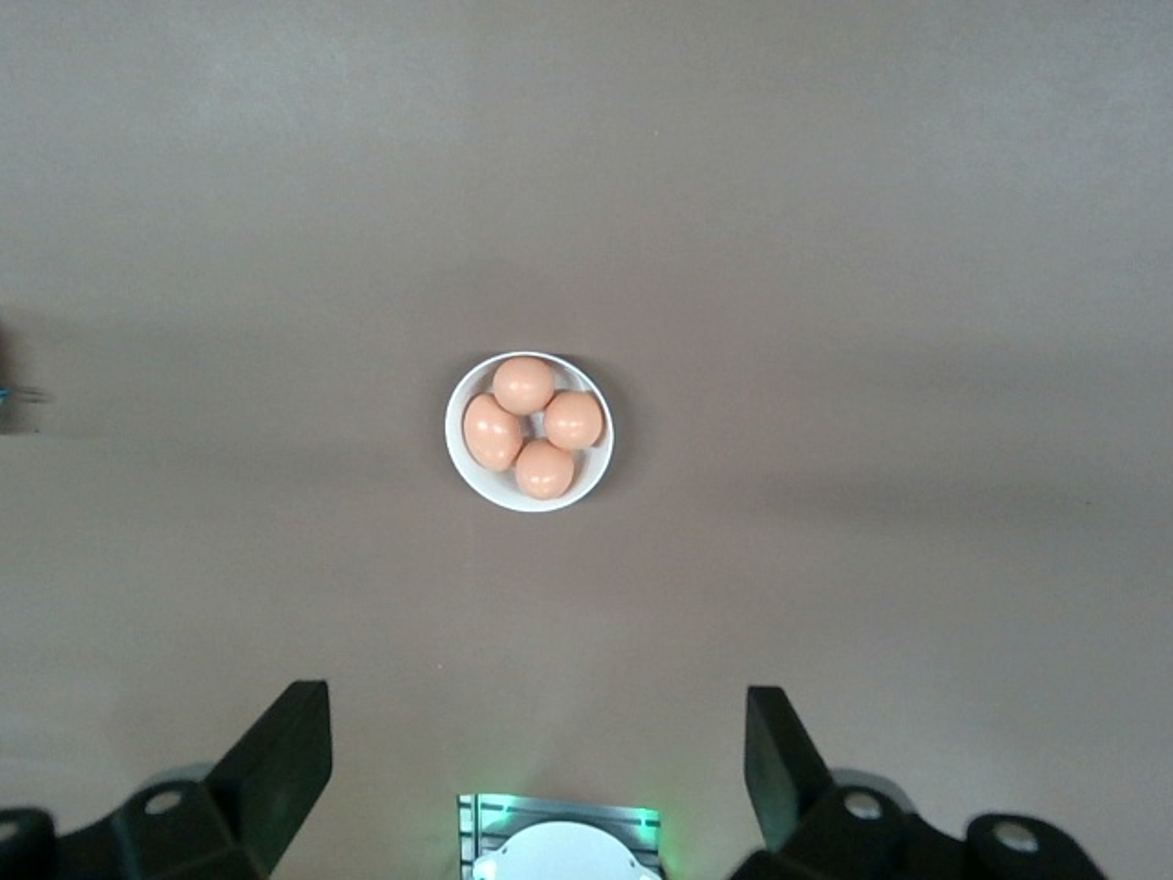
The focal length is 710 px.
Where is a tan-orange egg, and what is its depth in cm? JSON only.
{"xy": [543, 466], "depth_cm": 49.9}
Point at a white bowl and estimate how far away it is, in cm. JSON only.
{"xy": [495, 484], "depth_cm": 52.6}
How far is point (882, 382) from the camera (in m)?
0.509
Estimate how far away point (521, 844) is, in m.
0.661
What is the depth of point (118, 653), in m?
0.654
